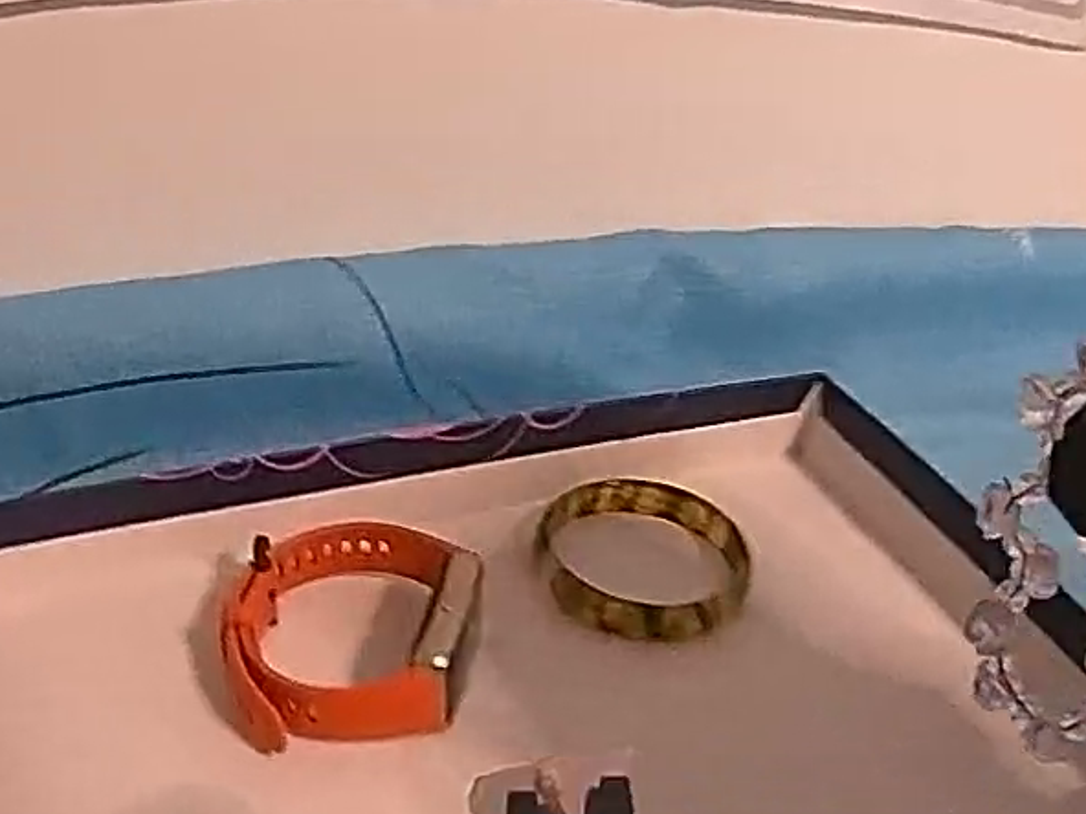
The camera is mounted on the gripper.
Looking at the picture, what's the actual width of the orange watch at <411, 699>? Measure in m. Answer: 0.059
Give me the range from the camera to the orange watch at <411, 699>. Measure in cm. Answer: 25.1
